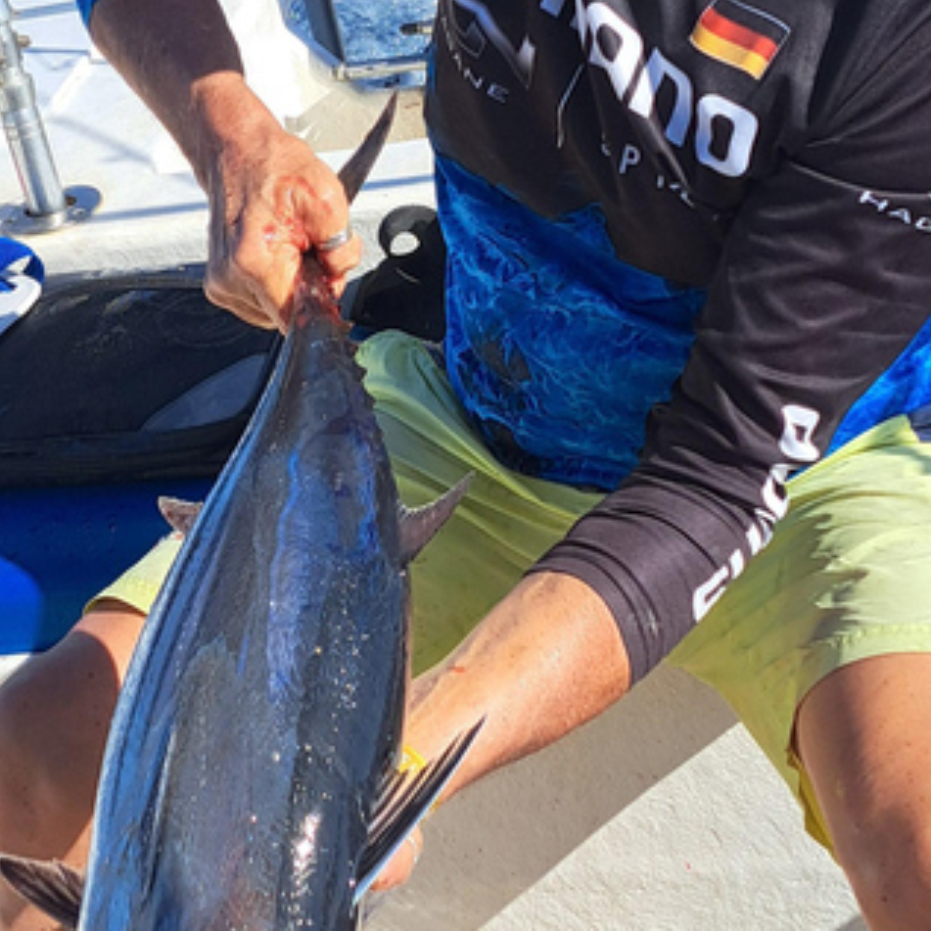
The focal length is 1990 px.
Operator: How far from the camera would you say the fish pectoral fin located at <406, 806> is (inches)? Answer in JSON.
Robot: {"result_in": 36.5}
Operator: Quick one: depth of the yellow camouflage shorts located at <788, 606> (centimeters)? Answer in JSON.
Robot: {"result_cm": 119.9}
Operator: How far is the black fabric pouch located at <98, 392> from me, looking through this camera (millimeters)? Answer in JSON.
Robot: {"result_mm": 1513}
